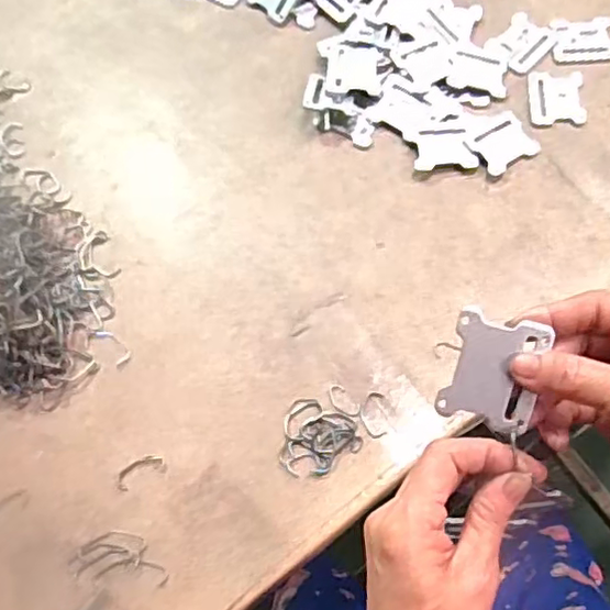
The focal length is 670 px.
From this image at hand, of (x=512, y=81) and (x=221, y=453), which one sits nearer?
(x=221, y=453)

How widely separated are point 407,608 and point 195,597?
21.1cm

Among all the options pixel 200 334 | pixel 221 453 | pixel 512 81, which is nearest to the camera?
pixel 221 453

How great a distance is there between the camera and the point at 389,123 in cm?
57.6

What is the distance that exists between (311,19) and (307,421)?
360 mm

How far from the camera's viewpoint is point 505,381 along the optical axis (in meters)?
0.29

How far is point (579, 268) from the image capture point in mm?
496

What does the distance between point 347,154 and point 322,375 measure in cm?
19.2

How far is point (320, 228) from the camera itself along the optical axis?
0.55 metres

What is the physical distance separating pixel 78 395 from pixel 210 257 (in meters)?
0.14

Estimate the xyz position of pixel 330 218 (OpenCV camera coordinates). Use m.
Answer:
(0.025, -0.061, 0.550)

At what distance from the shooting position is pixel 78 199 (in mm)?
589

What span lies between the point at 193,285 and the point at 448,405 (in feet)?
0.95

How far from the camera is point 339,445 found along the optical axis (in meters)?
0.46

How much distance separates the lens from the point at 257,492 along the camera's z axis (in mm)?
455

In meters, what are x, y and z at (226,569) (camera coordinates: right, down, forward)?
(-0.051, 0.179, 0.435)

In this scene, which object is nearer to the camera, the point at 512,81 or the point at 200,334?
the point at 200,334

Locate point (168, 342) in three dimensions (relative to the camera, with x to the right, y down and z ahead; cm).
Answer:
(-9.7, 3.4, 52.2)

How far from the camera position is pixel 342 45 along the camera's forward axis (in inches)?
23.78

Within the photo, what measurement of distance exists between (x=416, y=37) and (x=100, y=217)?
29.6 centimetres

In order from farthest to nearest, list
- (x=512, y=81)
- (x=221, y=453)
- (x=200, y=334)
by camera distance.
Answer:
1. (x=512, y=81)
2. (x=200, y=334)
3. (x=221, y=453)

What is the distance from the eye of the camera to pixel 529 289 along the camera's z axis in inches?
19.54
